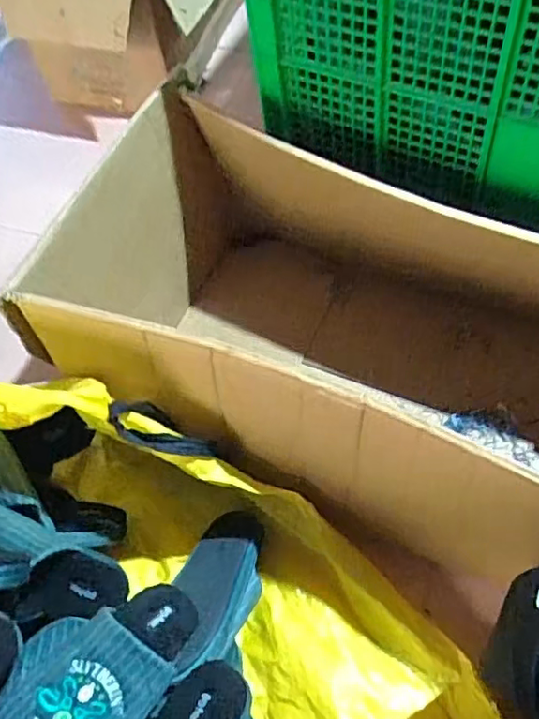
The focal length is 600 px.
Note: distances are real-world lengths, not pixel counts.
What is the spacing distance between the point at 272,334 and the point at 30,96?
831 mm

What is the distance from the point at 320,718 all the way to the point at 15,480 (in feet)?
1.520

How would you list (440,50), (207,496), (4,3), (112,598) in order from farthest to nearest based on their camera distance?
(4,3), (207,496), (440,50), (112,598)

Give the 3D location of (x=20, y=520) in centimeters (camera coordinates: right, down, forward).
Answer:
(-28.7, 19.3, 70.1)

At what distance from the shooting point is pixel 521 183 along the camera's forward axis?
83.5 centimetres

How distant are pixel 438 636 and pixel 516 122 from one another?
659mm

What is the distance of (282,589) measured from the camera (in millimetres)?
766

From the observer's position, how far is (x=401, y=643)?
685mm

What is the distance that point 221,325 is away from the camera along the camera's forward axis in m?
1.042

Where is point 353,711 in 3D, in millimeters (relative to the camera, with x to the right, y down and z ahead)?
(97, 410, 625)

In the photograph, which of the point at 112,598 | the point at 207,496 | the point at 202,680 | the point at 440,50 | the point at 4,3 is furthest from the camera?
the point at 4,3

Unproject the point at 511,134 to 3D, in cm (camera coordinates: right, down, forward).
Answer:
(31.7, -28.1, 81.4)

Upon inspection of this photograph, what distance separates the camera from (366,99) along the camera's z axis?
90.0 cm

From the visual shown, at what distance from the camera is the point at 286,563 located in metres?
0.767

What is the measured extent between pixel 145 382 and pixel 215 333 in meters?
0.306

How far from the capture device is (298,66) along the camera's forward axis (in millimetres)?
917

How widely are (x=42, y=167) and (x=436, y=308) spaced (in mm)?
816

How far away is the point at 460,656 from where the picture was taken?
2.163ft

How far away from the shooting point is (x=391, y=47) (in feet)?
2.757

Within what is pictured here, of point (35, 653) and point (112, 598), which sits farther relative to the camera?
point (112, 598)

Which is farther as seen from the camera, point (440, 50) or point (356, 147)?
point (356, 147)

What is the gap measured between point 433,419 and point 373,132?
0.421 metres
